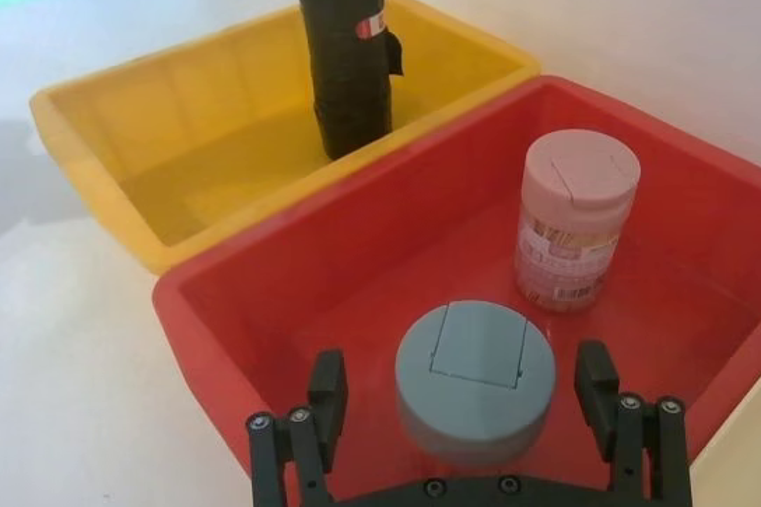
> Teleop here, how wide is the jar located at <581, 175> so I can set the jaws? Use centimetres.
4 centimetres
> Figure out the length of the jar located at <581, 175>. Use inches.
3 inches
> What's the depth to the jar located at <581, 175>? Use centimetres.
23 centimetres
